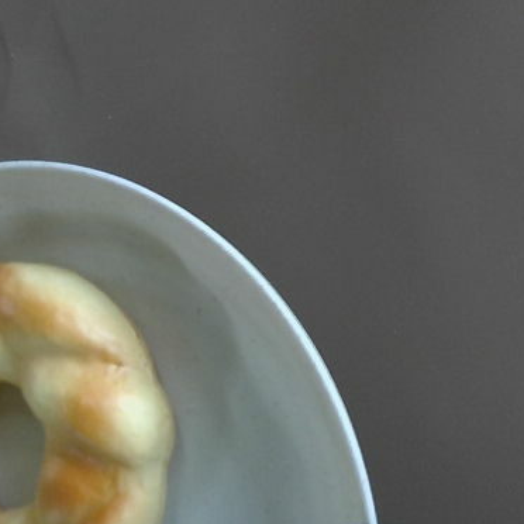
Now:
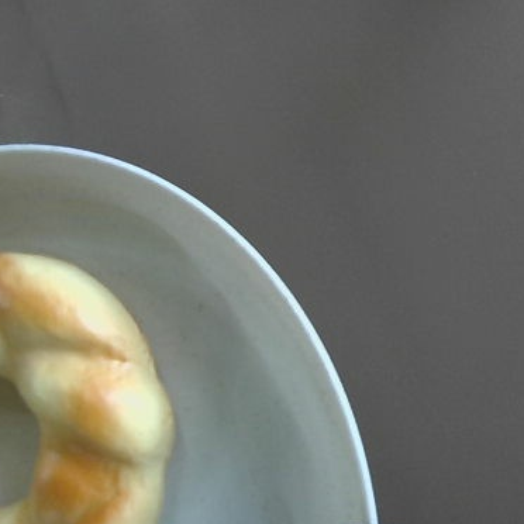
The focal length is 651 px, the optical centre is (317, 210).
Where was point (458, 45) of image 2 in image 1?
[463, 2]
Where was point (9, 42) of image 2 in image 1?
[19, 2]
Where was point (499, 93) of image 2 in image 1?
[503, 51]
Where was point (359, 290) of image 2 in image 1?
[360, 248]
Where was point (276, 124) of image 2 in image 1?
[280, 83]
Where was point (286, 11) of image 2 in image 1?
out of view
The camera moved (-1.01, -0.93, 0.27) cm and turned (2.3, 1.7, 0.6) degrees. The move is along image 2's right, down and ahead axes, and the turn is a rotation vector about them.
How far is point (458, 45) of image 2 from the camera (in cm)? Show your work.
In image 1: (463, 2)
Lens distortion: small
Without the rotation = (463, 2) rotated by (-2.3, -1.7, -0.6) degrees = (439, 30)
Parallax in x = 439 − 458 = -19 px
Pixels from centre = 439 − 317 = 122 px
Depth = (focal length × move right − pixels from centre × move ahead) / parallax = (651 × (-1.01) − 122 × 0.27) / (-19) = (-657.51 − 32.94) / (-19) = -690.45 / (-19) = 36.3 cm
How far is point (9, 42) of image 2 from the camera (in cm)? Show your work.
In image 1: (19, 2)
Lens distortion: small
Without the rotation = (19, 2) rotated by (-2.3, -1.7, -0.6) degrees = (-3, 31)
Parallax in x = -3 − 9 = -12 px
Pixels from centre = -3 − 317 = -320 px
Depth = (focal length × move right − pixels from centre × move ahead) / parallax = (651 × (-1.01) − (-320) × 0.27) / (-12) = (-657.51 − (-86.4)) / (-12) = -571.11 / (-12) = 47.6 cm
